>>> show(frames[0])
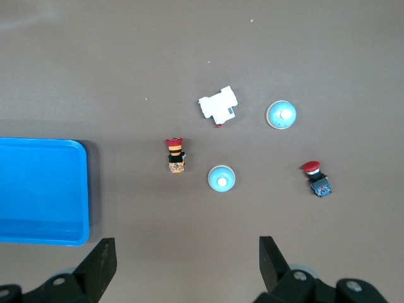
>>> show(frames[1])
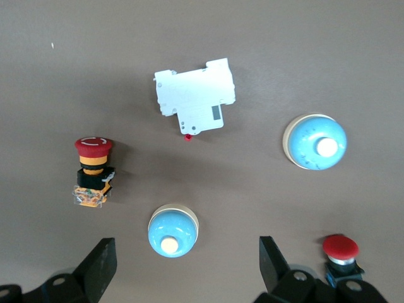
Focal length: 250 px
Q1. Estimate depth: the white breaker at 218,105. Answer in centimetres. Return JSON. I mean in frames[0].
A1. {"answer_cm": 52.9}

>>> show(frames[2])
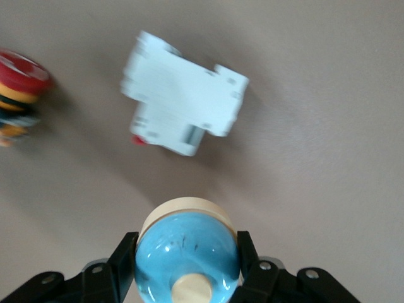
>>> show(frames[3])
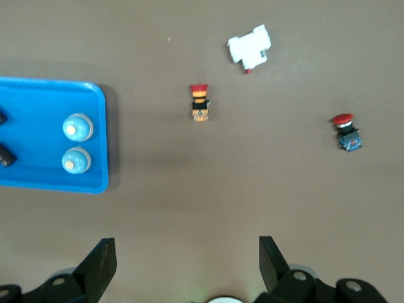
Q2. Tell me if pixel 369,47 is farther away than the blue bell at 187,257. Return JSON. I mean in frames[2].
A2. {"answer": true}

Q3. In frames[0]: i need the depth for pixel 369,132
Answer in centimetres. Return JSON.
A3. {"answer_cm": 55.0}

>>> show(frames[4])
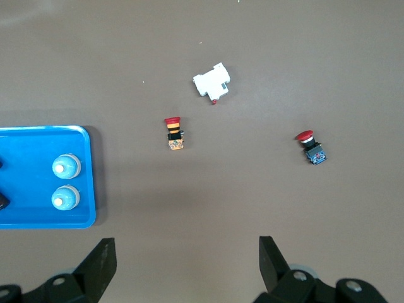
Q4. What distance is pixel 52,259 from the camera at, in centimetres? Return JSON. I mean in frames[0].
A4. {"answer_cm": 64.1}

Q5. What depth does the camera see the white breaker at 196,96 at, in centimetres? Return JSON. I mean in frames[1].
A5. {"answer_cm": 24.4}

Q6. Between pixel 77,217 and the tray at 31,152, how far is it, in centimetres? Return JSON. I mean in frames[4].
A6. {"answer_cm": 20.9}

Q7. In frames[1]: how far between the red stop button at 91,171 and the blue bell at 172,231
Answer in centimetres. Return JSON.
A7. {"answer_cm": 11.3}

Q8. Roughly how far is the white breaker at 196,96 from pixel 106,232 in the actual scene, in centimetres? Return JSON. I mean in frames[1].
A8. {"answer_cm": 21.9}

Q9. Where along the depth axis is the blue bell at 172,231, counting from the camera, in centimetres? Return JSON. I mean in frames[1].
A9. {"answer_cm": 28.0}

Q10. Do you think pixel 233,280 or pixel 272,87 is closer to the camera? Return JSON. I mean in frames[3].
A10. {"answer": "pixel 272,87"}

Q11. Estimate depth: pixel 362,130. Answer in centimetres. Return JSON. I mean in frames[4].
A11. {"answer_cm": 58.0}

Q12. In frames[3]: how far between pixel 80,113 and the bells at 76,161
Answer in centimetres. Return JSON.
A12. {"answer_cm": 11.1}

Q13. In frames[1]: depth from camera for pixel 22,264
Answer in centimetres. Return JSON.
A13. {"answer_cm": 34.0}

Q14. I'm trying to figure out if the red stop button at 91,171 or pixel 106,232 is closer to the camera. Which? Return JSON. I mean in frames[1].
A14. {"answer": "red stop button at 91,171"}

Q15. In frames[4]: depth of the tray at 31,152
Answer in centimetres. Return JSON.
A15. {"answer_cm": 63.5}

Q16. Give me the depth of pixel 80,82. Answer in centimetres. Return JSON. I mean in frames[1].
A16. {"answer_cm": 27.9}

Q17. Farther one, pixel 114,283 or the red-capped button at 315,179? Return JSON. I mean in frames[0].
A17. {"answer": "pixel 114,283"}

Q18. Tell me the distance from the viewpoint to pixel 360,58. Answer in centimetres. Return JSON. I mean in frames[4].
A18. {"answer_cm": 56.2}

